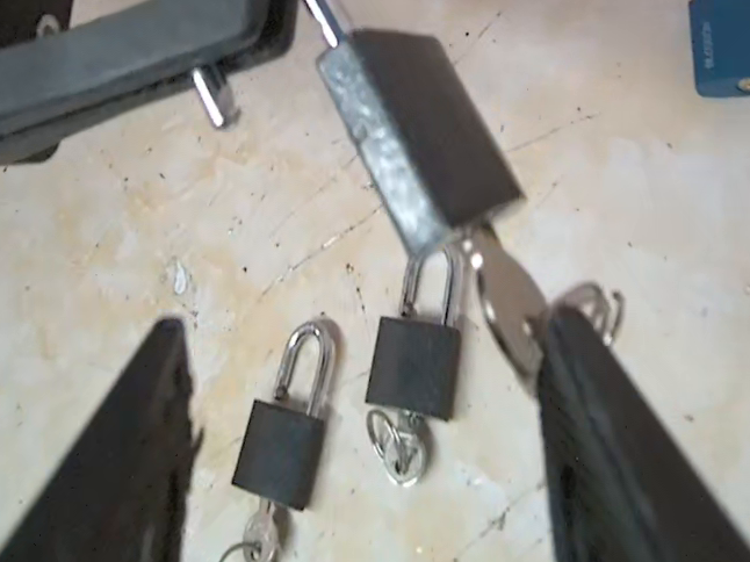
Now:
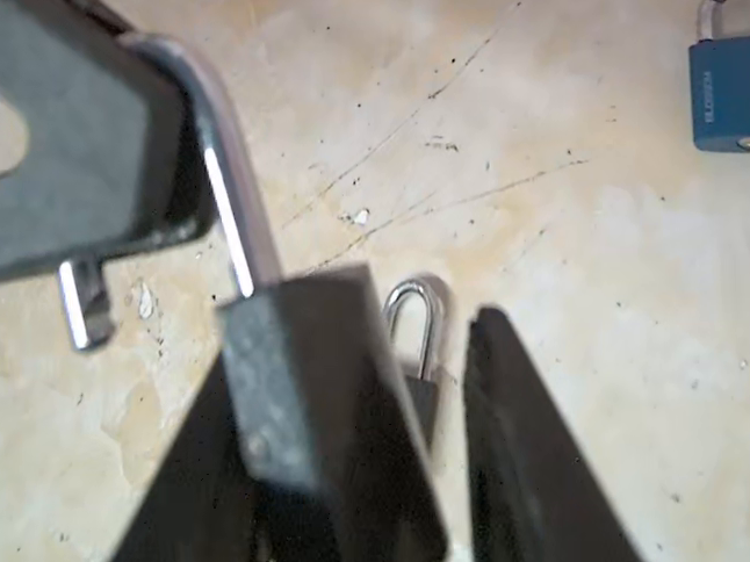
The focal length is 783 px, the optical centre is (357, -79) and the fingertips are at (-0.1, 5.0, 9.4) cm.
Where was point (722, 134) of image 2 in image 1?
[722, 78]
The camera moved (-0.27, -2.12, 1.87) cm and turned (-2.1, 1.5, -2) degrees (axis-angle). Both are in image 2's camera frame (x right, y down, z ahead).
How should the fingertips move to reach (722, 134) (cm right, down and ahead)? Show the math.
Same point in image 1: (722, 78)
Lens distortion: small
Corrected for the turn = (722, 78) rotated by (2.1, -1.5, 2) degrees = (690, 59)
Shift in y = 59 - 134 = -75 px
Pixels from centre = 59 - (-79) = 138 px
Depth = (focal length × move down - pixels from centre × move ahead) / shift = (783 × (-2.12) - 138 × 1.87) / (-75) = (-1659.96 - 258.06) / (-75) = -1918.02 / (-75) = 25.6 cm
Right of the camera ≈ 12.0 cm
Down from the camera ≈ 6.5 cm
From the fingertips = (right, down, depth) - fingertips = (12.0, 6.5, 25.6) - (-0.1, 5.0, 9.4) = (12.1, 1.5, 16.2) cm
Between the fingers? no
